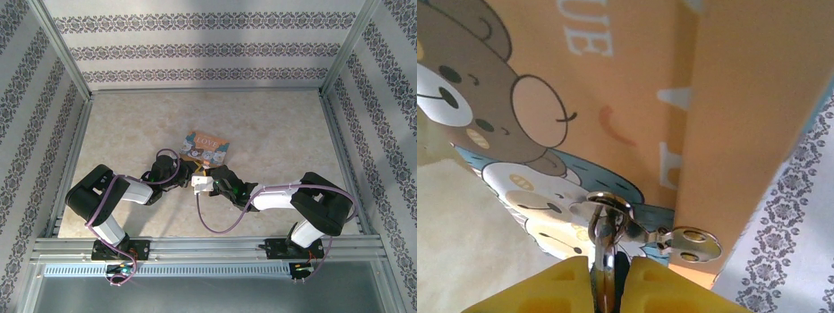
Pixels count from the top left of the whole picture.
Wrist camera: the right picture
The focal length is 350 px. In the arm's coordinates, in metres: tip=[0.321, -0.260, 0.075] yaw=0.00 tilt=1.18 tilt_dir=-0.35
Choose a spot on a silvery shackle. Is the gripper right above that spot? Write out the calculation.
Silvery shackle: at (608, 206)
Spot straight below the gripper: (435, 205)
Gap right in the picture ≈ 0.004 m
Gap up in the picture ≈ 0.027 m
Picture right, in the arm's axes = (cos(yaw), sin(yaw)) = (cos(0.00), sin(0.00)) = (1.000, 0.000)
Picture up, in the arm's axes = (-sin(yaw), cos(yaw)) = (0.000, 1.000)
Move = gap right × picture right + gap up × picture up = 0.004 × (1.000, 0.000) + 0.027 × (0.000, 1.000) = (0.004, 0.027) m
Target = tip + move = (0.321, -0.260) + (0.004, 0.027) = (0.325, -0.233) m
Distance to move = √(0.004² + 0.027²) = 0.027 m
Lined up (within 0.02 m)? 0.027 ≥ 0.02, so no
